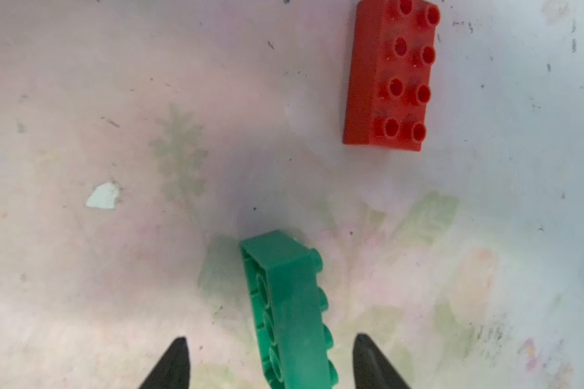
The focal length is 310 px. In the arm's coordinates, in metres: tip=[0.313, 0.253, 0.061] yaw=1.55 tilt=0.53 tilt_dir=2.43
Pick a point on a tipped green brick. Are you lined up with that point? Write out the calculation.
Tipped green brick: at (288, 330)
Spot straight below the gripper: (229, 287)
Offset right in the picture: about 0.015 m
Offset up in the picture: about -0.005 m
Picture right, in the arm's axes = (cos(yaw), sin(yaw)) = (cos(1.55), sin(1.55)) = (0.021, 1.000)
Picture up, in the arm's axes = (-sin(yaw), cos(yaw)) = (-1.000, 0.021)
Move = offset right * picture right + offset up * picture up = 0.015 * (0.021, 1.000) + (-0.005) * (-1.000, 0.021) = (0.005, 0.015) m
New position = tip + move = (0.313, 0.253) + (0.005, 0.015) = (0.318, 0.268) m
Distance to move = sqrt(0.005^2 + 0.015^2) = 0.016 m
Lined up (within 0.02 m)? 0.016 < 0.02, so yes
